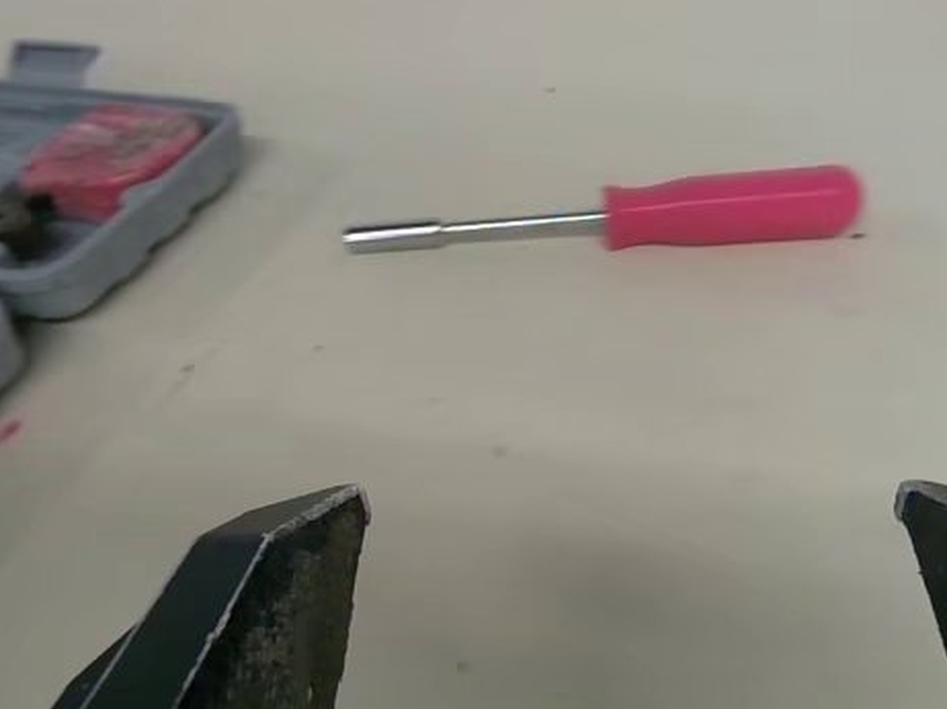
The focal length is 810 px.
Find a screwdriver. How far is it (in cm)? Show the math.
Location: (771, 205)
Edges: (344, 237), (862, 199)
Apparent size = sqrt((862 - 344)^2 + (237 - 199)^2) = 519 px
Actual size: about 16.8 cm
Distance from the camera = focal length * actual size / apparent size = 810 * 16.8 / 519 = 26.2 cm
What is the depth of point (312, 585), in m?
0.081
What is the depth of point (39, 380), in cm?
23.3
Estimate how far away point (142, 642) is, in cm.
6.2
